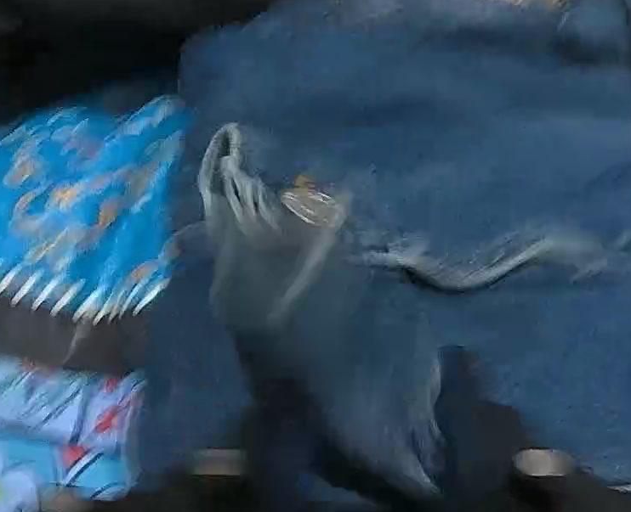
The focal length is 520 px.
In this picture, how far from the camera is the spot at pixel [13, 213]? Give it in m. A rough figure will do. 0.22 meters
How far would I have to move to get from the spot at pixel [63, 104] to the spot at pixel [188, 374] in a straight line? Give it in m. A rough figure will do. 0.18 meters
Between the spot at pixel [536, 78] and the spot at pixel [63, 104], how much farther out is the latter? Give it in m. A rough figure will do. 0.05 meters
